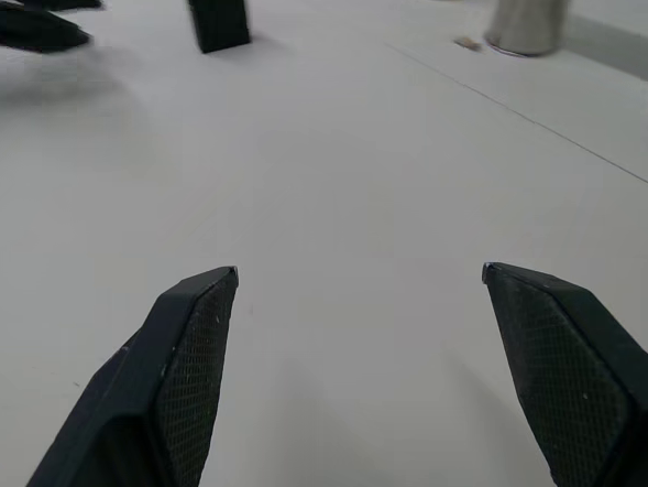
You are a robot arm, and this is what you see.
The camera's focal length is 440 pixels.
Pixel (559,432) and pixel (541,138): which is further from the camera?
pixel (541,138)
Guess how far pixel (604,179) is from the lens. [meters] Just the number.
0.254
How far does pixel (523,129) lie from the point of view of this shot (meters)? Just the number.
0.286
